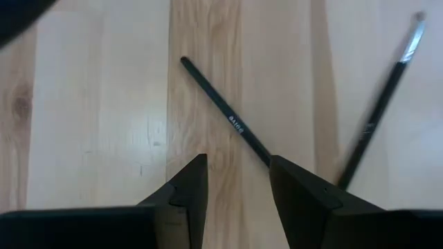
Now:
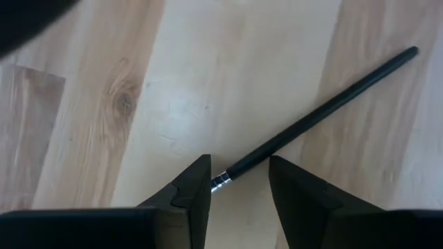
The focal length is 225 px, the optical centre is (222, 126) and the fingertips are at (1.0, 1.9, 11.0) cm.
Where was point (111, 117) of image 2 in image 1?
[12, 120]
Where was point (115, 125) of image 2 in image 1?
[17, 126]
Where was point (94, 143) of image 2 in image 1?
[2, 144]
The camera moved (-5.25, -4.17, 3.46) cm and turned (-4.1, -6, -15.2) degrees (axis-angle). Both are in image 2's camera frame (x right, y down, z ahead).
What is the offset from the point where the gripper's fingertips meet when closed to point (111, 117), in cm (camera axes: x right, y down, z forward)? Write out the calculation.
Match in image 1: (12, 120)
Lens distortion: small
With the camera's turn undone = (12, 120) rotated by (4.1, 6, 15.2) degrees = (60, 57)
Parallax in y = 57 − 117 = -60 px
Pixels from centre = 57 − 126 = -69 px
Depth = (focal length × move down − pixels from centre × move ahead) / parallax = (225 × (-4.17) − (-69) × 3.46) / (-60) = (-938.25 − (-238.74)) / (-60) = -699.51 / (-60) = 11.7 cm
Right of the camera = (x − centre x) × depth / focal length = (111 − 222) × 11.7 / 225 = -5.8 cm
Down from the camera = (y − centre y) × depth / focal length = (117 − 126) × 11.7 / 225 = -0.5 cm
Offset = (right, down, depth) − fingertips = (-5.8, -0.5, 11.7) − (1.0, 1.9, 11.0) = (-6.8, -2.4, 0.7) cm
Would closing now pinch that exact spot? no
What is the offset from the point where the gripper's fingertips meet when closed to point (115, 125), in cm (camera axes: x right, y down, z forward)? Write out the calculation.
Match in image 1: (17, 126)
Lens distortion: small
With the camera's turn undone = (17, 126) rotated by (4.1, 6, 15.2) degrees = (63, 64)
Parallax in y = 64 − 125 = -61 px
Pixels from centre = 64 − 126 = -62 px
Depth = (focal length × move down − pixels from centre × move ahead) / parallax = (225 × (-4.17) − (-62) × 3.46) / (-61) = (-938.25 − (-214.52)) / (-61) = -723.73 / (-61) = 11.9 cm
Right of the camera = (x − centre x) × depth / focal length = (115 − 222) × 11.9 / 225 = -5.7 cm
Down from the camera = (y − centre y) × depth / focal length = (125 − 126) × 11.9 / 225 = -0.1 cm
Offset = (right, down, depth) − fingertips = (-5.7, -0.1, 11.9) − (1.0, 1.9, 11.0) = (-6.7, -2.0, 0.9) cm
Would closing now pinch that exact spot? no
